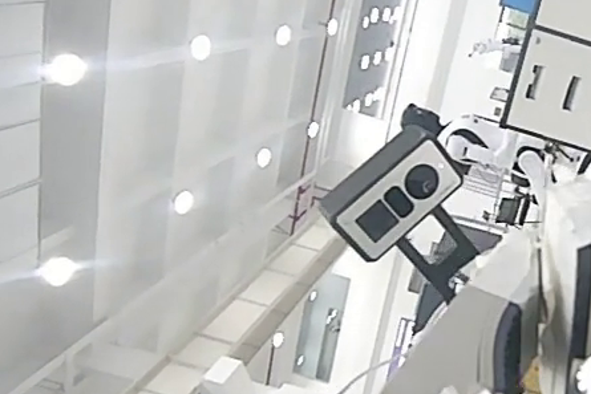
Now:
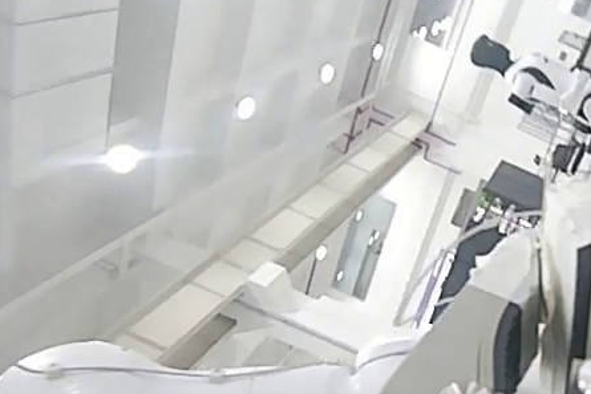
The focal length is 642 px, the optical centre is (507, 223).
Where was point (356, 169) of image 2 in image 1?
[304, 248]
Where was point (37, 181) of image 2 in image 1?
out of view
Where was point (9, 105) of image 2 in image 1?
out of view
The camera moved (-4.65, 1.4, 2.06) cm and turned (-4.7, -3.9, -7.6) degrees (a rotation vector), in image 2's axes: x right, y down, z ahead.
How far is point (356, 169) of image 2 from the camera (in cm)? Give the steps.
Match in image 1: (304, 248)
Lens distortion: small
With the camera's turn undone = (304, 248) rotated by (4.7, 3.9, 7.6) degrees = (353, 172)
Shift in x = 353 - 356 = -3 px, too small to triangulate
Depth ≈ 582.7 cm
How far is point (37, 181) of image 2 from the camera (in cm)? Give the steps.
Match in image 1: out of view, so can't triangulate
Depth ≈ 338.0 cm
